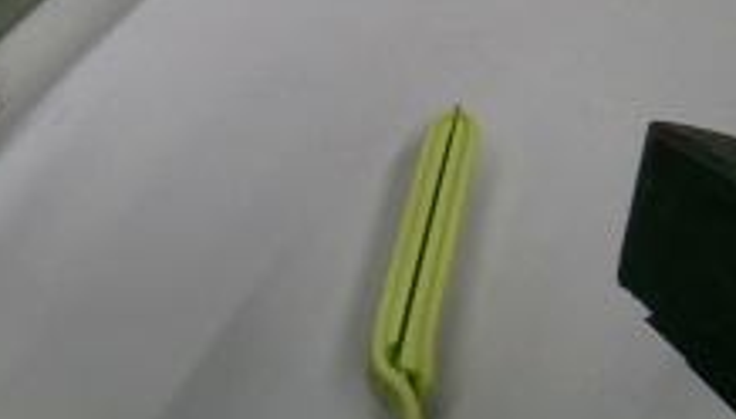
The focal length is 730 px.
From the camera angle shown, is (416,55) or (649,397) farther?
(416,55)

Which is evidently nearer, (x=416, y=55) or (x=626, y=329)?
(x=626, y=329)

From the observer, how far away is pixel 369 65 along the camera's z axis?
0.164 metres

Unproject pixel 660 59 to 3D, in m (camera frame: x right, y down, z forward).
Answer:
(0.063, -0.033, 0.172)

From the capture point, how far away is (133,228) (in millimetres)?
142

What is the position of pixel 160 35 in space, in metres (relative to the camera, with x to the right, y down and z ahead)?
(-0.048, -0.041, 0.163)

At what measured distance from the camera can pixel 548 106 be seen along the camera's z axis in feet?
0.537

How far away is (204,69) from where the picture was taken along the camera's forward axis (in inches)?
6.31

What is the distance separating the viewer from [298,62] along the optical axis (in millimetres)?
163

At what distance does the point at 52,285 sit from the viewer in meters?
0.135

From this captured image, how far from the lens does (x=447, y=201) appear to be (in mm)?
139

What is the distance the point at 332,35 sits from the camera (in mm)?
167

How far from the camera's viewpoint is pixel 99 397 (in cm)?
12.7

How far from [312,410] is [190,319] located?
2.7 centimetres

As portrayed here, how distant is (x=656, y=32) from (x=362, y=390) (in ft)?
0.347

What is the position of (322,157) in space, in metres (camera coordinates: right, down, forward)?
(-0.010, -0.011, 0.153)

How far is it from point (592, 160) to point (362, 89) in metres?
0.049

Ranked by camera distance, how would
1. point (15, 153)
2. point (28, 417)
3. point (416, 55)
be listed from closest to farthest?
point (28, 417) < point (15, 153) < point (416, 55)

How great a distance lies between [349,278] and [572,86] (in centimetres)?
6.7

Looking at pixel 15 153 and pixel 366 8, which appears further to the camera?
pixel 366 8

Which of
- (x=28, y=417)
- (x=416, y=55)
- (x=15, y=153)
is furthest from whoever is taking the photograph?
(x=416, y=55)
